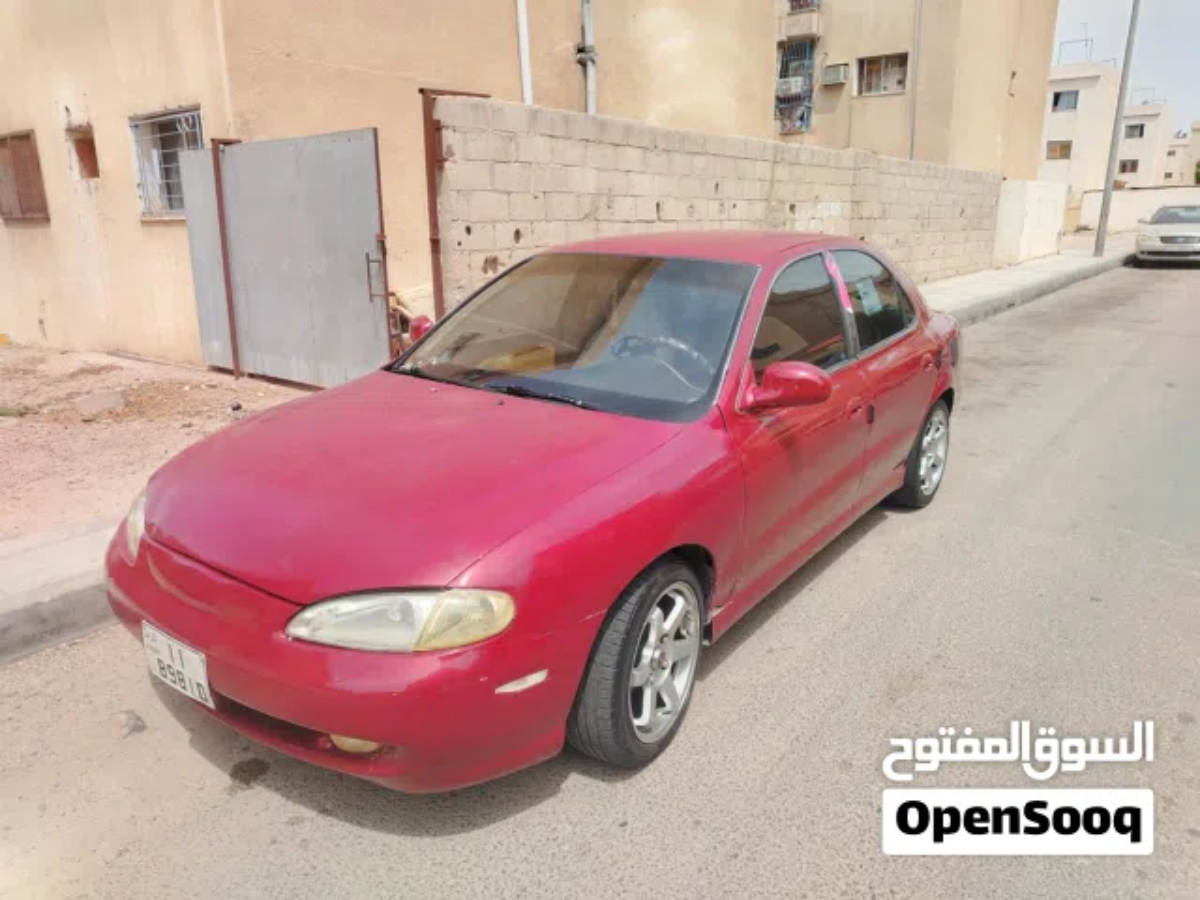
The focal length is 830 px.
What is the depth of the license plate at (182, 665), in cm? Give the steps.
Opposite edges: (143, 623), (213, 708)
True size ~ 26.7 cm
Size in pixels = sqrt((213 - 143)**2 + (708 - 623)**2) = 110 px
Depth = focal length * true size / size in pixels = 830 * 26.7 / 110 = 201.5 cm
